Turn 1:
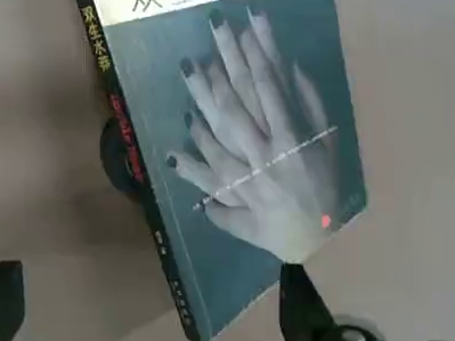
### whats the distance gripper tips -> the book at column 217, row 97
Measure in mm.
That's about 105 millimetres.

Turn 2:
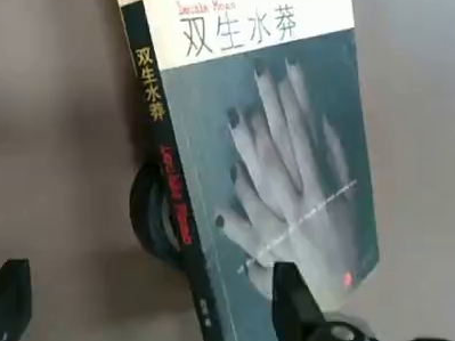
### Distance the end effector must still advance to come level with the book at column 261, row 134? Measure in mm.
Roughly 69 millimetres ahead of the tips.

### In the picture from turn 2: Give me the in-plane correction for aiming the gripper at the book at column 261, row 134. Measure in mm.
48 millimetres to the right and 39 millimetres up, then it's aligned.

